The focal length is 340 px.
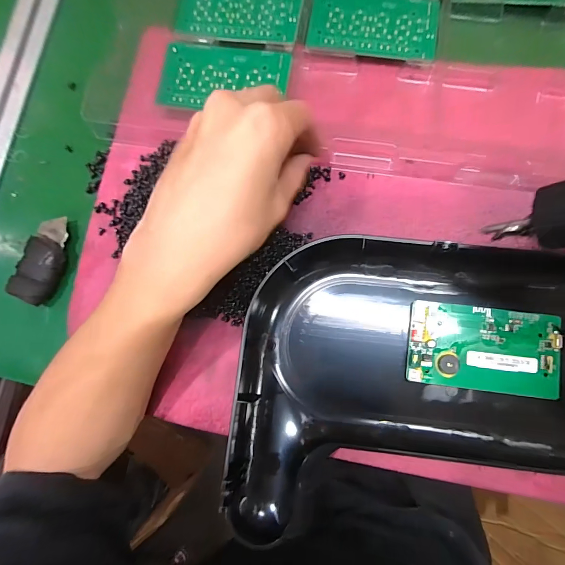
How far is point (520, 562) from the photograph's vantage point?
455 mm

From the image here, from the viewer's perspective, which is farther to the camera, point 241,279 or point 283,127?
point 241,279

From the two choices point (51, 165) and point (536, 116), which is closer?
point (536, 116)

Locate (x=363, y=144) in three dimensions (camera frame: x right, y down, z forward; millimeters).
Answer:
(69, -112, 280)

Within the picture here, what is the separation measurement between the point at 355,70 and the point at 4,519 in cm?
40.6

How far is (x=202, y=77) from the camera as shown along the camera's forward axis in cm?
30.0

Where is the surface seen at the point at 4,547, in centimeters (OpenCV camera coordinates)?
(-16.5, 16.0, 20.9)

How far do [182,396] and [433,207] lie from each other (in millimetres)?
246

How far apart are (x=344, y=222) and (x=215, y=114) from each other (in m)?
0.131

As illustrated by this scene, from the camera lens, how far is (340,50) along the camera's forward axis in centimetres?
29.1

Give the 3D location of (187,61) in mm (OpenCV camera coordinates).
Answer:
(-75, -181, 305)

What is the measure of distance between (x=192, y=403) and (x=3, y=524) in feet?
0.417

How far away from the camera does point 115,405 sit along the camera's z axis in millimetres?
221

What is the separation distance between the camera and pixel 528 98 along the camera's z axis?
26.8 cm

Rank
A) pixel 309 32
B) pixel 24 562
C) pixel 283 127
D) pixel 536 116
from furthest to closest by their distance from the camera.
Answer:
pixel 309 32 > pixel 536 116 > pixel 24 562 > pixel 283 127

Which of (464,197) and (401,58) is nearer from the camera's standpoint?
(464,197)

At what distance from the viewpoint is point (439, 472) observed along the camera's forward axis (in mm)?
225

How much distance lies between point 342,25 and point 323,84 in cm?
5.6

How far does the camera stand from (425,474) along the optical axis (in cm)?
22.5

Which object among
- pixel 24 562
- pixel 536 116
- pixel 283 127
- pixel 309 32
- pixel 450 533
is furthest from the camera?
pixel 450 533

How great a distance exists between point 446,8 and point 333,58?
0.353 ft

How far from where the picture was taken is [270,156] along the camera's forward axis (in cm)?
17.6

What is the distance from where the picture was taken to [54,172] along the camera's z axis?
32.5cm
